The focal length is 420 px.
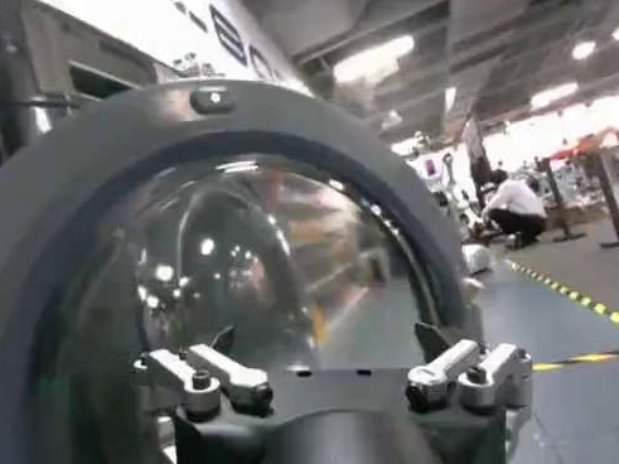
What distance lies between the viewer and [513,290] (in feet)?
10.388

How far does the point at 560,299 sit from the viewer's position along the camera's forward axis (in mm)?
2430

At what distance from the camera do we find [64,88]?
502 millimetres

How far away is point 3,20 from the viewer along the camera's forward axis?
469mm
